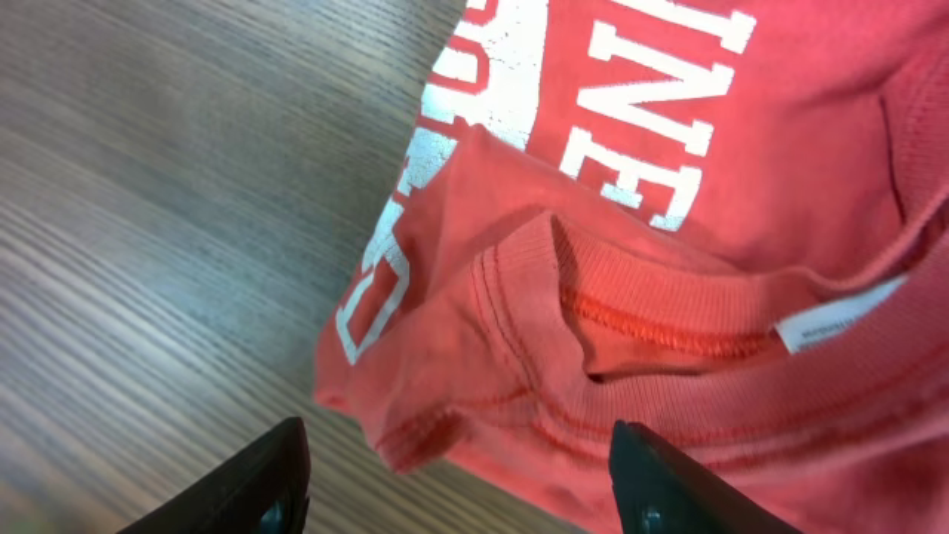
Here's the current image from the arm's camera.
If the robot picked up the red cloth at column 555, row 310, would it need to carry it left or right to reach the white label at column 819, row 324?
right
If the gripper moves 0.076m forward, will its fingertips undershoot the white label? True or false?
false
